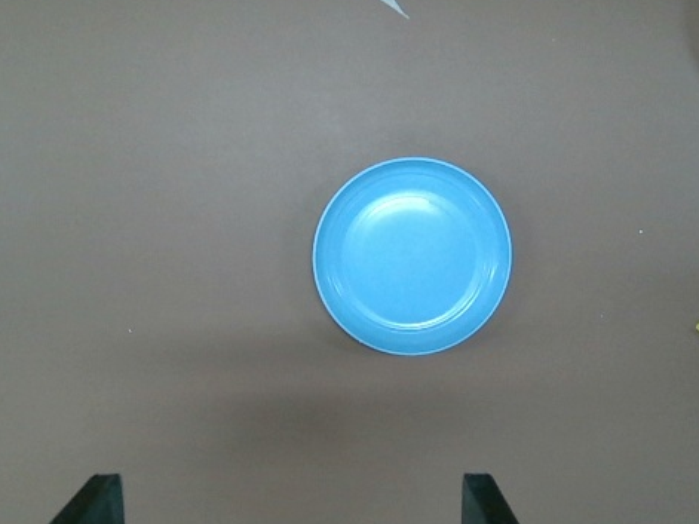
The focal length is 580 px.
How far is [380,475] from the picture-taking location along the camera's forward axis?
616 millimetres

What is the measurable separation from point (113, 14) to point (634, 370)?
64.9 centimetres

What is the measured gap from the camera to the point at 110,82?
0.571 metres

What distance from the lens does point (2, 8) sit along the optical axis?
56.1 cm

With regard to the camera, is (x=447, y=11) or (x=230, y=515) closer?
(x=447, y=11)

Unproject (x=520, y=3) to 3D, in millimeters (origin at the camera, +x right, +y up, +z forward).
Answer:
(169, 256, 577)

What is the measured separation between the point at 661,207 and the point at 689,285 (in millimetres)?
89

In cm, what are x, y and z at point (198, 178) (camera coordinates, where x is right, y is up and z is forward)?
(-15.5, 8.4, 58.3)

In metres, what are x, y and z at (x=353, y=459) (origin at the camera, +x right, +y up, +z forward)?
(0.004, -0.212, 0.613)

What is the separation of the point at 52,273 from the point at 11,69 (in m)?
0.210

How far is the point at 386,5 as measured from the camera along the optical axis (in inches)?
22.56

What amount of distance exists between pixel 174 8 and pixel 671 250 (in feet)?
1.848

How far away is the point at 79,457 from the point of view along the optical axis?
0.605 meters

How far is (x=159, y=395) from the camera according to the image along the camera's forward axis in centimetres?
60.1

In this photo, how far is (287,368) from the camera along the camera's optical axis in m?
0.603

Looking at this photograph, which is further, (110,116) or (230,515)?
(230,515)

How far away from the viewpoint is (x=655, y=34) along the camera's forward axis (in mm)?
584

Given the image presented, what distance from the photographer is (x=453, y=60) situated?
1.903 ft

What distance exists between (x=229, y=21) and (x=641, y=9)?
0.411m

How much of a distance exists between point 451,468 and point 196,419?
10.96 inches
